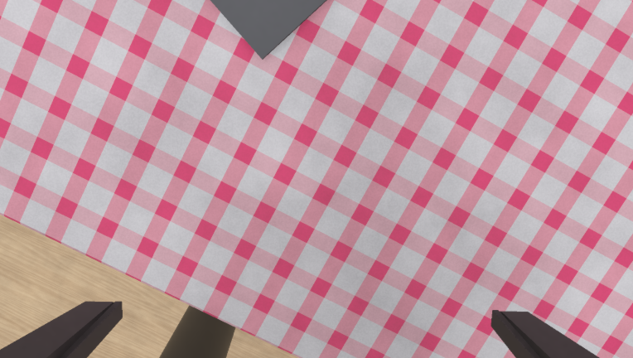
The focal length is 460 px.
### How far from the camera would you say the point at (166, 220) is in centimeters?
about 21.7 cm

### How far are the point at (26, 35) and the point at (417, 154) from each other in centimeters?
about 18.0 cm

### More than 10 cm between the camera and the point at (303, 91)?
yes

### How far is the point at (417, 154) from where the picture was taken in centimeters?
about 21.3 cm

